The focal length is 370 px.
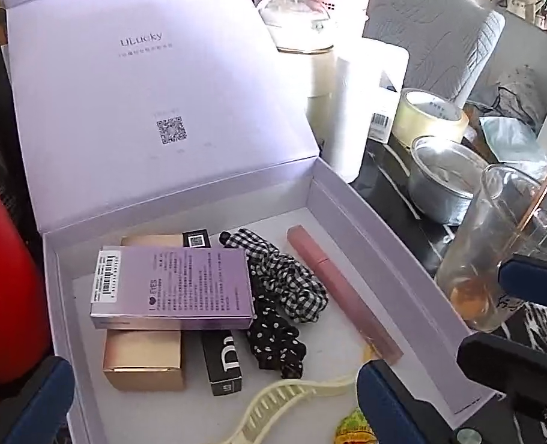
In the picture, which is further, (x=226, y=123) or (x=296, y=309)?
(x=226, y=123)

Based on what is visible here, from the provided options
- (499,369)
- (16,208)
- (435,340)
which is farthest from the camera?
(16,208)

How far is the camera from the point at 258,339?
0.718 ft

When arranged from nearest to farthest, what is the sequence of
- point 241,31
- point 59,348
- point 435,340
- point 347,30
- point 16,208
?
point 59,348 → point 435,340 → point 16,208 → point 241,31 → point 347,30

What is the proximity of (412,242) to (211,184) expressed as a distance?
0.19 m

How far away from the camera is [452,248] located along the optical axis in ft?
0.83

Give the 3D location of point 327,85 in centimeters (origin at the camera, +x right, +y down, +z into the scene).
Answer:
(5.5, -13.2, 33.9)

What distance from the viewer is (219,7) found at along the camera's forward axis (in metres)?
0.29

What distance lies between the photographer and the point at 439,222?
0.34 metres

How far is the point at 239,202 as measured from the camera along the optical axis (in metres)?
0.29

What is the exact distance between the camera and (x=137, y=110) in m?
0.25

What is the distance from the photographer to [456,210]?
32.2 cm

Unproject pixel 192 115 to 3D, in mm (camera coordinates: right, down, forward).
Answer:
(-59, -81, 265)

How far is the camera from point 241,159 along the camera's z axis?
0.895 ft

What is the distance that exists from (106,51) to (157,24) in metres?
0.05

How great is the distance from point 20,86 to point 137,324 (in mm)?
208

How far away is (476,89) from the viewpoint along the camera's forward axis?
1.78 meters

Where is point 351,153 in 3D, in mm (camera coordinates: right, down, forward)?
(77, -67, 351)

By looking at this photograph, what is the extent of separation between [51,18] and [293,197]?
266 mm

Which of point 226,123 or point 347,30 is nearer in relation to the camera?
point 226,123

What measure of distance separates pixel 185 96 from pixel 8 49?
0.537 ft

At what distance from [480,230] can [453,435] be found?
6.88 inches
